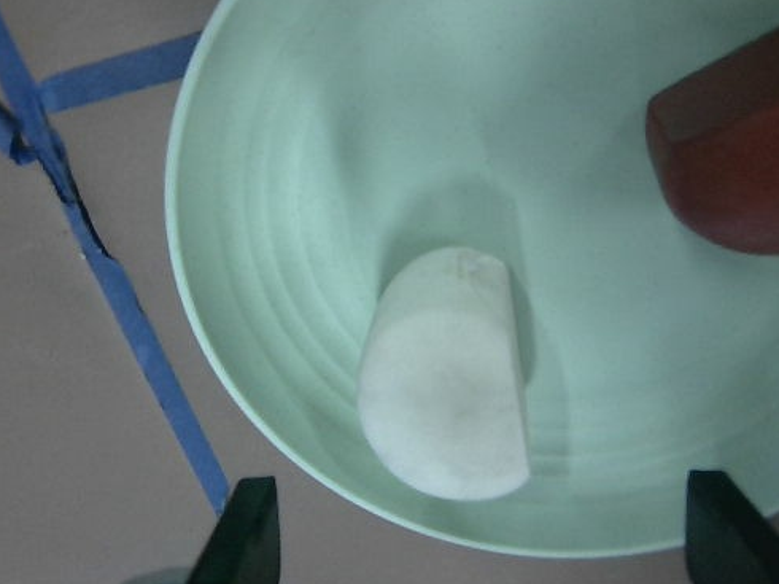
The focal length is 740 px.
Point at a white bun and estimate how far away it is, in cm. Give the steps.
Position in the image: (445, 374)
Endpoints: (427, 253), (449, 499)
Size in the image = sqrt((449 - 427)^2 + (499 - 253)^2) = 247 px
Real size ≈ 6.5 cm
Distance from the camera = focal length * real size / size in the image = 740 * 6.5 / 247 = 19.5 cm
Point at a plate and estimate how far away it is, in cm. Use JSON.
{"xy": [387, 43], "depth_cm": 17.9}
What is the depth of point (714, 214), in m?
0.154
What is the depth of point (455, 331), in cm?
17.8
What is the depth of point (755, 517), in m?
0.127
